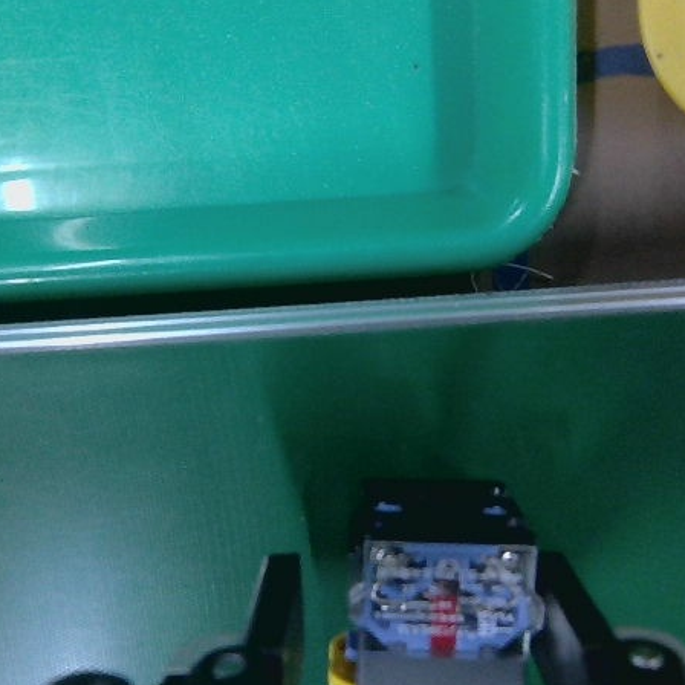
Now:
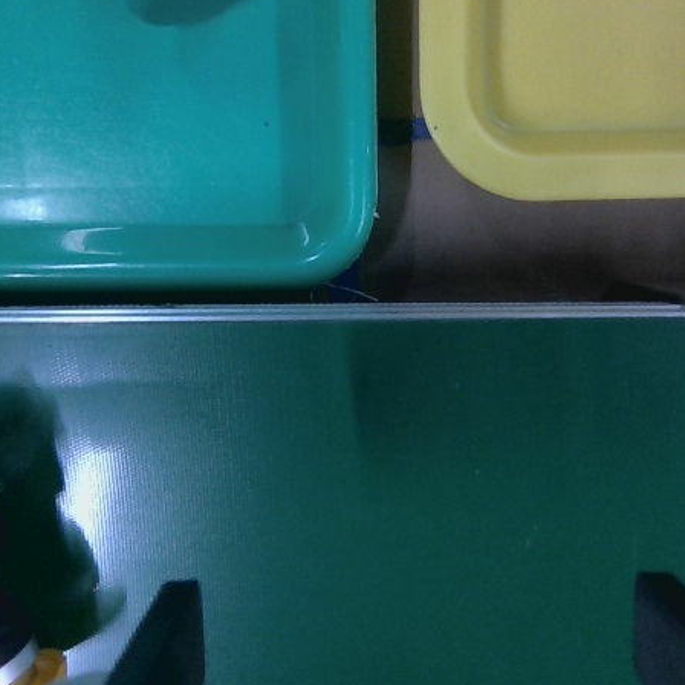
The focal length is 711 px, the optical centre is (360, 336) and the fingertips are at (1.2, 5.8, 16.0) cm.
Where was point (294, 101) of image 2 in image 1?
[451, 36]
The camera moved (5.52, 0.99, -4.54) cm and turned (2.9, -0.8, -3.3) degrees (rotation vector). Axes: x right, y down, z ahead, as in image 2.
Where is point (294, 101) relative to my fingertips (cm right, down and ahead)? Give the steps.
Same point in image 1: (451, 36)
Lens distortion: small
Corrected for the turn = (451, 36) rotated by (-2.9, 0.8, 3.3) degrees = (475, 83)
Shift in x = 475 − 294 = 181 px
Pixels from centre = 475 − 360 = 115 px
Depth = (focal length × move right − pixels from centre × move ahead) / shift = (711 × 5.52 − 115 × (-4.54)) / 181 = (3924.72 − (-522.1)) / 181 = 4446.82 / 181 = 24.6 cm
Right of the camera = (x − centre x) × depth / focal length = (294 − 360) × 24.6 / 711 = -2.3 cm
Down from the camera = (y − centre y) × depth / focal length = (101 − 336) × 24.6 / 711 = -8.1 cm
Offset = (right, down, depth) − fingertips = (-2.3, -8.1, 24.6) − (1.2, 5.8, 16.0) = (-3.5, -13.9, 8.6) cm
Would the fingertips close on that exact spot? no
